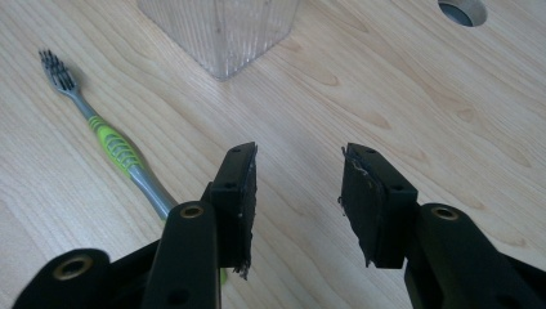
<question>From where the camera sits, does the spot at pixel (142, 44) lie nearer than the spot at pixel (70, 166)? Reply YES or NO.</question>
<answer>NO.</answer>
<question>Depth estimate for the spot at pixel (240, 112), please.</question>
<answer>19.7 cm.</answer>
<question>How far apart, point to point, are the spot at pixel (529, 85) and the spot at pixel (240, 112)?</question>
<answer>25.1 cm.</answer>
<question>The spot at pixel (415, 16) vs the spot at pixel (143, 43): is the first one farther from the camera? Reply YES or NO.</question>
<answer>YES.</answer>
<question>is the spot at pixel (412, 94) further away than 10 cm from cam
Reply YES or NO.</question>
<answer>YES.</answer>
